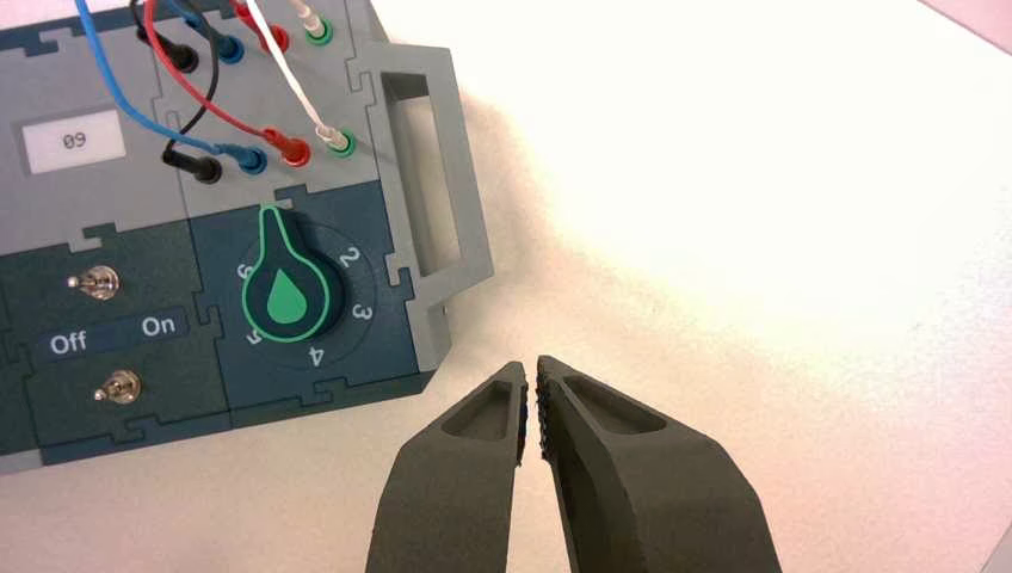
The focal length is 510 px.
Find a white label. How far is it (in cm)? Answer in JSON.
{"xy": [74, 141], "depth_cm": 25.3}
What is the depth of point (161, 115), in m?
0.25
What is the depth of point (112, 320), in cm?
25.5
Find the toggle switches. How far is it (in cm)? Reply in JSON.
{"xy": [102, 283], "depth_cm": 25.3}
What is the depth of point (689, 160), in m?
0.34
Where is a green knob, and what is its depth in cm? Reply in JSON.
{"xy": [287, 294], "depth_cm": 23.4}
